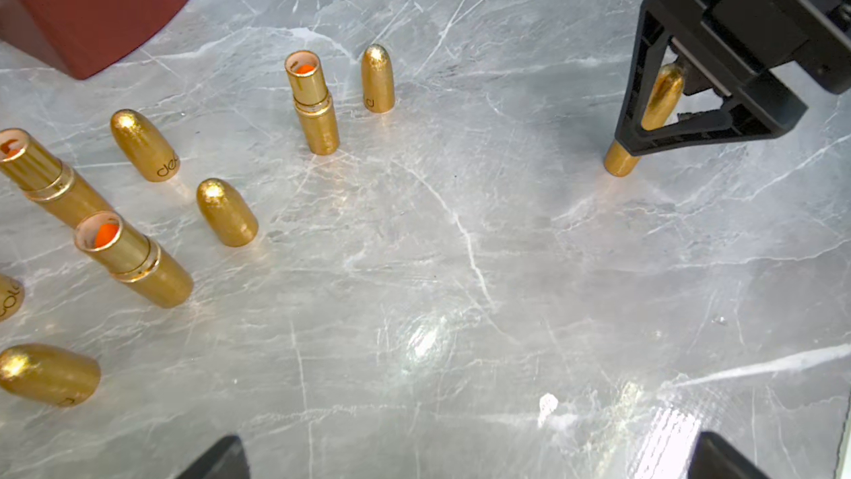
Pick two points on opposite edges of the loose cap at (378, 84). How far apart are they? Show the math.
True size ~ 4.0 cm
Edges: (374, 43), (381, 113)
Size in the image = sqrt((381 - 374)**2 + (113 - 43)**2) = 70 px
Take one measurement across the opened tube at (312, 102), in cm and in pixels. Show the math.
True size ~ 5.7 cm
Edges: (296, 52), (330, 154)
Size in the image = sqrt((330 - 296)**2 + (154 - 52)**2) = 108 px
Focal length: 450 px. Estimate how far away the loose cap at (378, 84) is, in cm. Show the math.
Distance from the camera = focal length * true size / size in the image = 450 * 4.0 / 70 = 25.7 cm
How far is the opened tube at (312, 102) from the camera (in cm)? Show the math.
Distance from the camera = focal length * true size / size in the image = 450 * 5.7 / 108 = 23.8 cm
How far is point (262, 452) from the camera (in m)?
0.19
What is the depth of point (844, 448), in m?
0.21
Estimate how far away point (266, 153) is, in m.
0.26
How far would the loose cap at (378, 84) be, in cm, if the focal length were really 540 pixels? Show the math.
Distance from the camera = focal length * true size / size in the image = 540 * 4.0 / 70 = 30.9 cm
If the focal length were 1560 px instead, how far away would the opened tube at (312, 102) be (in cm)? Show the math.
Distance from the camera = focal length * true size / size in the image = 1560 * 5.7 / 108 = 82.3 cm
